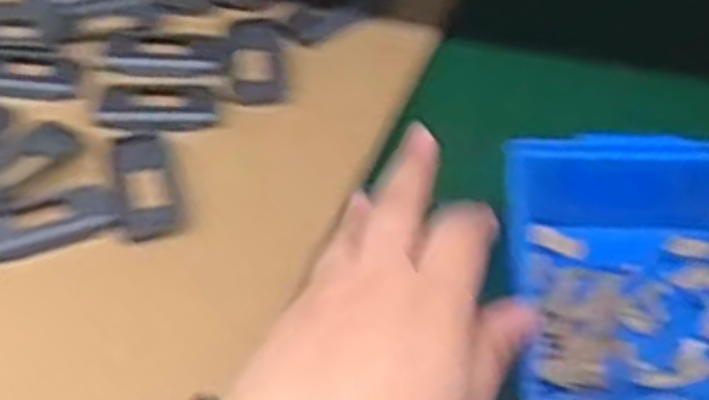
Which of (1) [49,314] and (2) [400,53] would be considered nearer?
(1) [49,314]

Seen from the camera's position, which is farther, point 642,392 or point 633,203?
point 633,203

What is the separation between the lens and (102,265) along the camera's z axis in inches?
21.30

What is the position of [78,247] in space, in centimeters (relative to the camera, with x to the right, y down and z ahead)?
(-14.8, 2.5, 54.5)

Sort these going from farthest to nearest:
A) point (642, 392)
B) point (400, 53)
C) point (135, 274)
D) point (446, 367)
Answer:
point (400, 53), point (135, 274), point (642, 392), point (446, 367)

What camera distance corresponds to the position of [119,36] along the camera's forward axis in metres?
0.653

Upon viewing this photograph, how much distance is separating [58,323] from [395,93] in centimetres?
24.1

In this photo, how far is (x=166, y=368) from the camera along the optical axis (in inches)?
20.58

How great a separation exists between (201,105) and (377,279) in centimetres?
29.6

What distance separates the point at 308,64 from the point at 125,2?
0.451 feet

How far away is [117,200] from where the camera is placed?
56.4 cm

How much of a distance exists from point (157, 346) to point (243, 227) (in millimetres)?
85

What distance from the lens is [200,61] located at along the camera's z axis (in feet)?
2.081

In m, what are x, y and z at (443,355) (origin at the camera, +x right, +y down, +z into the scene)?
(0.030, 0.052, 0.345)

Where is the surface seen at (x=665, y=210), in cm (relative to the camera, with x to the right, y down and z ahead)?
(16.2, 0.5, 53.9)

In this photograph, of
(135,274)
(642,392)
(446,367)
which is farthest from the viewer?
(135,274)

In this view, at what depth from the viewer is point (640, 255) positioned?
53.6 centimetres

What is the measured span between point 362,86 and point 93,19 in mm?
185

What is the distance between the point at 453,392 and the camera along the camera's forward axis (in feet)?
1.120

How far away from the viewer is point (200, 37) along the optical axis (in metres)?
0.649

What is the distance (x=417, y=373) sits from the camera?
337 millimetres

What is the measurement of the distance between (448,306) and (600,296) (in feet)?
0.618
